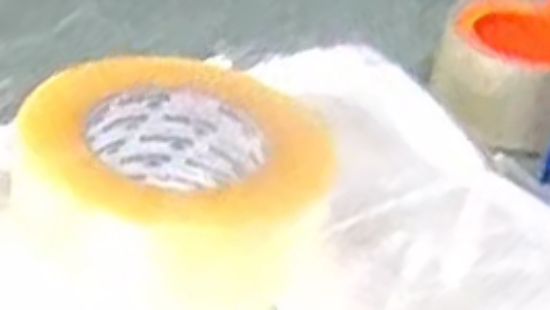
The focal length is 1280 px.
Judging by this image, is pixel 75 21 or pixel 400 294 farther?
pixel 75 21

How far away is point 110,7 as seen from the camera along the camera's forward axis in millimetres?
805

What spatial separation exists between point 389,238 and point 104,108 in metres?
0.144

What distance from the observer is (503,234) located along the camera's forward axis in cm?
61.3

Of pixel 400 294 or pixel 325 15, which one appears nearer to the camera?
pixel 400 294

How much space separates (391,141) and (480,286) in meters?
0.098

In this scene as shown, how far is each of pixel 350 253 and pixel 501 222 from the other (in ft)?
0.263

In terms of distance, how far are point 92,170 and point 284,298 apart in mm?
100

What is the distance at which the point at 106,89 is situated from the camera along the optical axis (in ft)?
1.861

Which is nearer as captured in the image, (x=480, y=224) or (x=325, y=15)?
(x=480, y=224)

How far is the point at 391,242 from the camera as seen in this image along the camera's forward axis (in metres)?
0.595

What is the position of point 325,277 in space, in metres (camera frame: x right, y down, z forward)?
(0.022, 0.054, 0.565)

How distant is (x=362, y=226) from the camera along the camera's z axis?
599mm

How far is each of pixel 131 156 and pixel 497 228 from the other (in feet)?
0.571

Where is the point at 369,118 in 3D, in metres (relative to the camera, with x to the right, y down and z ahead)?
(0.047, -0.018, 0.661)

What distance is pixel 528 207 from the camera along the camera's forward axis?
633mm

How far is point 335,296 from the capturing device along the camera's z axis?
0.554 metres

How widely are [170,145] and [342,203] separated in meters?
0.084

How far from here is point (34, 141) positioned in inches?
21.98

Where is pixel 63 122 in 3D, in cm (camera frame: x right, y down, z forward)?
(-9.3, -1.4, 56.0)

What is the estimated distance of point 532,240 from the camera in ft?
2.013
